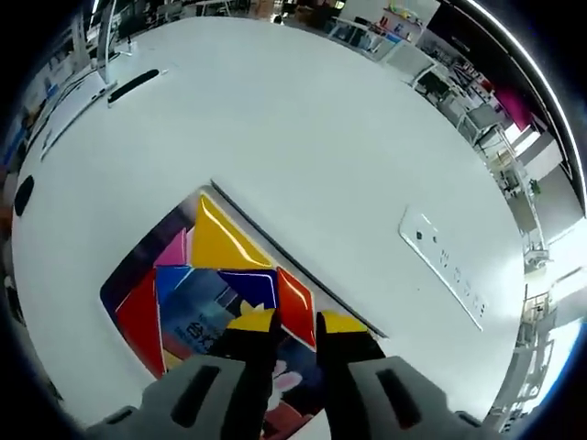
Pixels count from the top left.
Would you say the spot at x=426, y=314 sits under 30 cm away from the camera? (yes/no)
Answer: Yes.
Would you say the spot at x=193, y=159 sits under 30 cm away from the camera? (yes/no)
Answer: Yes.
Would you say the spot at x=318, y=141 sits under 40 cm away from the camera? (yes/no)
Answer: Yes.
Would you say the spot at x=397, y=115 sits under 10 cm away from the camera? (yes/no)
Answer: No.
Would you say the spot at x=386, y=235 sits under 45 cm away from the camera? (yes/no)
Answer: Yes.
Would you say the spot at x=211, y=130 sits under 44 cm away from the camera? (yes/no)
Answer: Yes.
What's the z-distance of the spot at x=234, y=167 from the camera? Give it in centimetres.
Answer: 18.3 cm.
